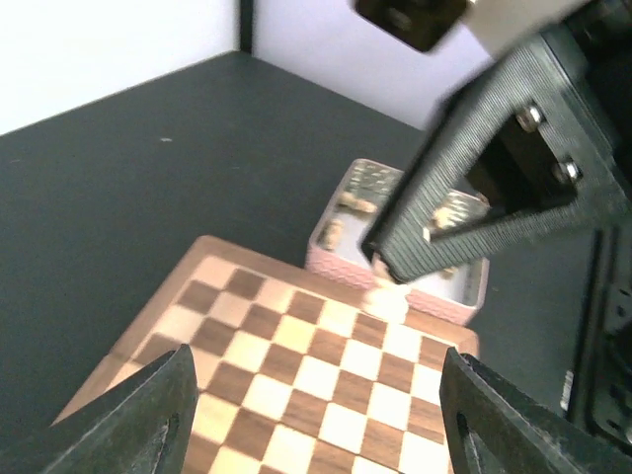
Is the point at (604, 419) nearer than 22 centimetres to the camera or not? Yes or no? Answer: No
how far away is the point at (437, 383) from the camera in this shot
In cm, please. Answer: 32.2 centimetres
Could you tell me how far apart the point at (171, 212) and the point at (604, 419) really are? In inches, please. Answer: 18.6 inches
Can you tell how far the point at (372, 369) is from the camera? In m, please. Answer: 0.322 metres
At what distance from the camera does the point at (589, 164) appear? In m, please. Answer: 0.121 metres
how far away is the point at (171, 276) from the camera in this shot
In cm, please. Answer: 35.5 centimetres
